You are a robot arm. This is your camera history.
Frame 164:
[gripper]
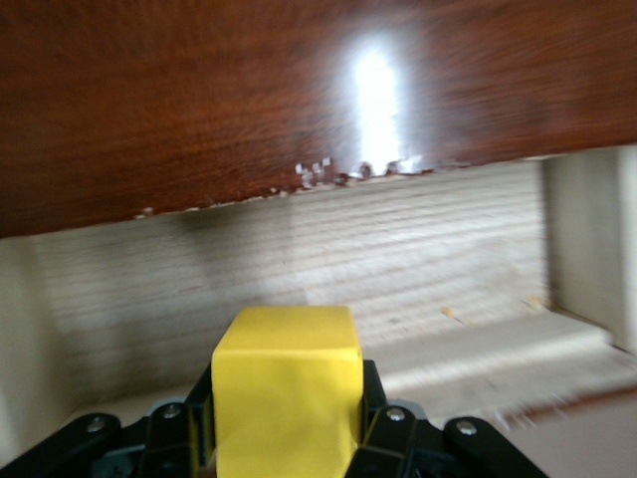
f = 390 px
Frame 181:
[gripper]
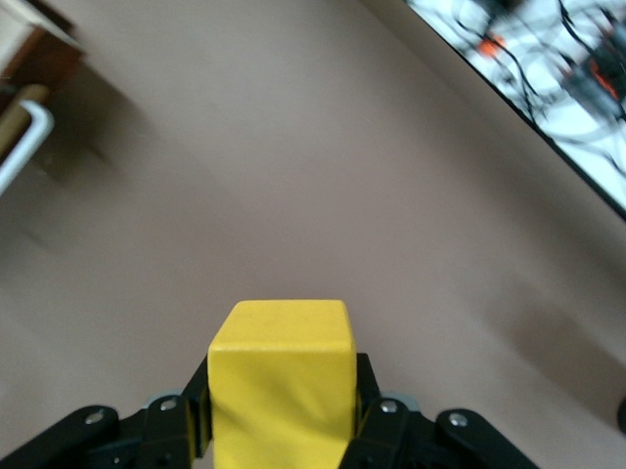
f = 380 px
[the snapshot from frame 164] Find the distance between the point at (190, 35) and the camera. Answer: 0.130 m
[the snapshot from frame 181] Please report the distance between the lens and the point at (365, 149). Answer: 0.580 m
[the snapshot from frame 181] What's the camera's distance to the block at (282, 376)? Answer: 0.127 m
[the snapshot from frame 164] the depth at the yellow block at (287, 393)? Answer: 0.129 m
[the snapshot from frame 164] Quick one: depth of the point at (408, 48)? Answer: 0.139 m
